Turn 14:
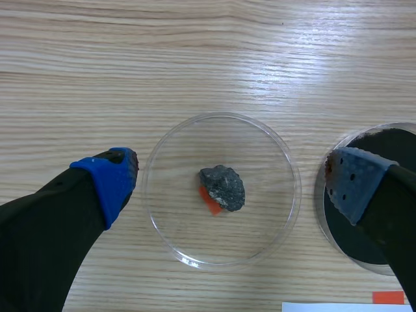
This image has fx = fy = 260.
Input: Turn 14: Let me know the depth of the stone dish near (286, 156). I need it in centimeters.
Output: Roughly 15.5 cm
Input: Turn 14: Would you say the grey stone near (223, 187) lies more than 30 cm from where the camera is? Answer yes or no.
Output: No
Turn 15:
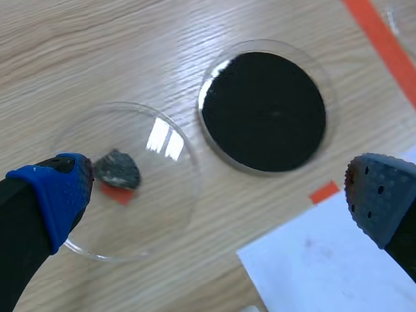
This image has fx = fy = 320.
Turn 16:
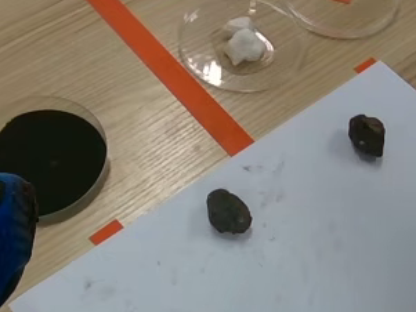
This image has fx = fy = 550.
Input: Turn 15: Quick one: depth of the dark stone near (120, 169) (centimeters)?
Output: Roughly 17.4 cm
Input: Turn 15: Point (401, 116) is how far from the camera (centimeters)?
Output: Roughly 22.5 cm
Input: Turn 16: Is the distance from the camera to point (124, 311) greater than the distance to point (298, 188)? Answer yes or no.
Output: No
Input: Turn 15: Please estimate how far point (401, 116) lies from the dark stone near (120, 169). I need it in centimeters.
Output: Roughly 19.5 cm
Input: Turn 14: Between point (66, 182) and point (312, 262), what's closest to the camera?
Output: Point (66, 182)
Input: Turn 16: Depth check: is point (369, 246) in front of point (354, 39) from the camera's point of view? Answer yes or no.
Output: Yes
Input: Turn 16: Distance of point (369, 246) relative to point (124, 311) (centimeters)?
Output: Roughly 14.7 cm
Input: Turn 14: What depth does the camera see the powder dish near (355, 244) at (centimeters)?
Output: Roughly 15.4 cm
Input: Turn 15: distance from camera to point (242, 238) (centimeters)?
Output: Roughly 18.6 cm
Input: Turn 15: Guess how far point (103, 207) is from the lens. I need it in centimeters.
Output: Roughly 17.8 cm
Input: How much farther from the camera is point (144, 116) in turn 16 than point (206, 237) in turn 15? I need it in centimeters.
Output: 18.4 cm
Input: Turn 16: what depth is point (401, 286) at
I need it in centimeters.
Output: Roughly 30.6 cm
